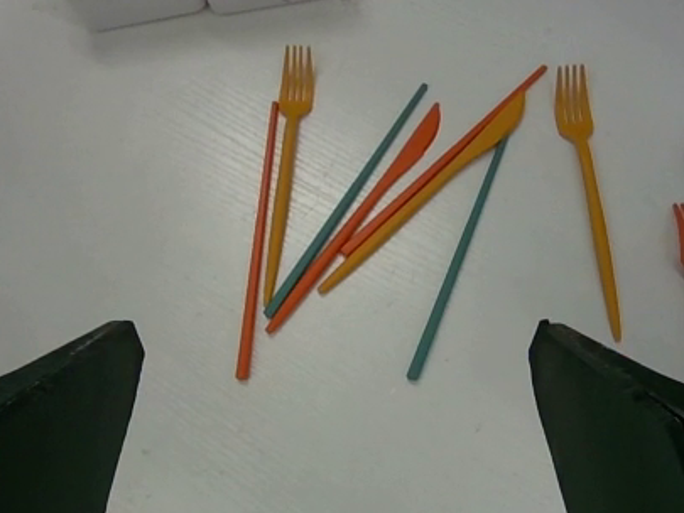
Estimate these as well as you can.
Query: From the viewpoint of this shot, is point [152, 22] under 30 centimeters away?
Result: No
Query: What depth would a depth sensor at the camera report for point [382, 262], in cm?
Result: 41.8 centimeters
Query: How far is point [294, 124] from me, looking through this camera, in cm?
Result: 44.4 centimeters
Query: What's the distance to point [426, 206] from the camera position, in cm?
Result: 42.6 centimeters
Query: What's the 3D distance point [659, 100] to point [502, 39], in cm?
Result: 11.0 centimeters
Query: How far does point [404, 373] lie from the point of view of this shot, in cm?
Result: 39.9 centimeters
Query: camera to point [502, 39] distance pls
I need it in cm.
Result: 45.3 centimeters
